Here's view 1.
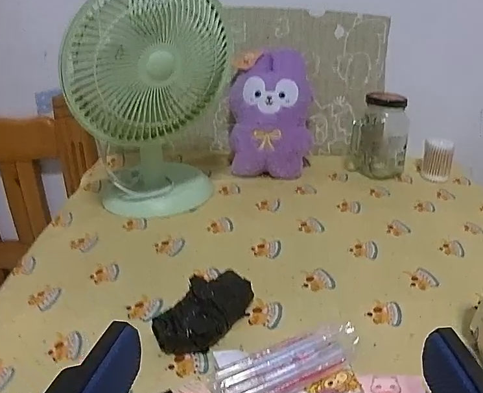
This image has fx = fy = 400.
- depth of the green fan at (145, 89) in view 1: 43.0 centimeters
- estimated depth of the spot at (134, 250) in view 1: 46.7 centimeters
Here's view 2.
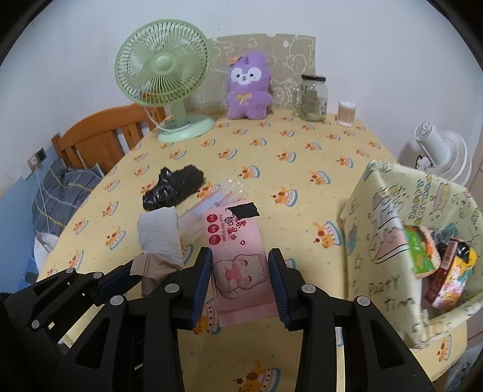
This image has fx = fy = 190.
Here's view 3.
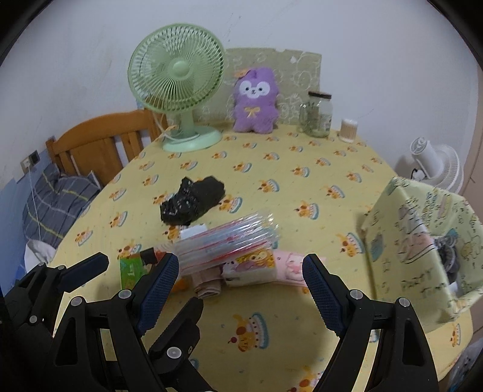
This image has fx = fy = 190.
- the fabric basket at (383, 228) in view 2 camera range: 10.0 centimeters
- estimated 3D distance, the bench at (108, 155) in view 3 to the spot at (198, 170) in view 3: 66.2 centimeters
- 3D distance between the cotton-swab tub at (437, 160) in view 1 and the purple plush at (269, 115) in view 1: 30.5 centimeters
